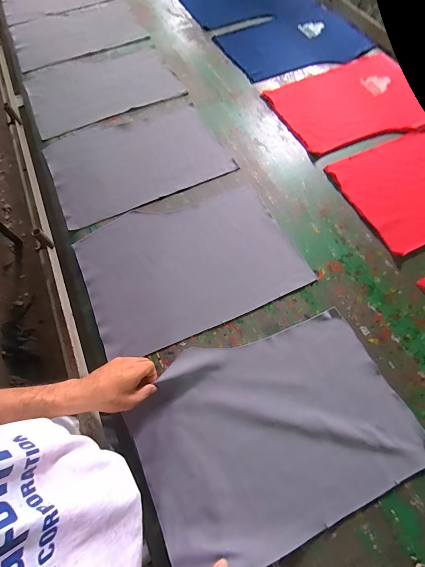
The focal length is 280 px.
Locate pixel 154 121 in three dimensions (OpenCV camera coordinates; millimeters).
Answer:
(-182, -499, 847)

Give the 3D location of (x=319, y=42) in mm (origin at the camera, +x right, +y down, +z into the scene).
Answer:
(373, -847, 990)

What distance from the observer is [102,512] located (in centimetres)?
30.7

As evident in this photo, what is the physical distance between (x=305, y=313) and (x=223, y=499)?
14.77 inches

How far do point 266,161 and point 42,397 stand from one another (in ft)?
2.45

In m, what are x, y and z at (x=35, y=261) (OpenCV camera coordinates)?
(-1.038, -0.126, 1.572)

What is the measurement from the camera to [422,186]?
2.404 ft

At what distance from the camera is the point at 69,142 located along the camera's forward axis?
815 mm

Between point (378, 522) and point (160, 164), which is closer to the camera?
point (378, 522)

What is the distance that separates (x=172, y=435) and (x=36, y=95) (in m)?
1.16

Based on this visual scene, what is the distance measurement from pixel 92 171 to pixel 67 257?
280mm

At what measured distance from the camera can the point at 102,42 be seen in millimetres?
1100

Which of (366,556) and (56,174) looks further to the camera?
(56,174)

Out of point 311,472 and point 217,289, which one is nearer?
point 311,472

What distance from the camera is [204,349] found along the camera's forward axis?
573 mm

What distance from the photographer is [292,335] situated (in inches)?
22.98

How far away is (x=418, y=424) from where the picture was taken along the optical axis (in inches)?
20.43

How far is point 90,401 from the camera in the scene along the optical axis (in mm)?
423

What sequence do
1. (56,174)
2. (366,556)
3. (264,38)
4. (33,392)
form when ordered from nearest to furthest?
1. (33,392)
2. (366,556)
3. (56,174)
4. (264,38)

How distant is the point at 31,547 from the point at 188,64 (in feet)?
4.06

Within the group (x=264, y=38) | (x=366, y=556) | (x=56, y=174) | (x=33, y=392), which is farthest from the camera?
(x=264, y=38)

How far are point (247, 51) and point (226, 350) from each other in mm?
1029

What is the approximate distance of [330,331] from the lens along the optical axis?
58.4 cm
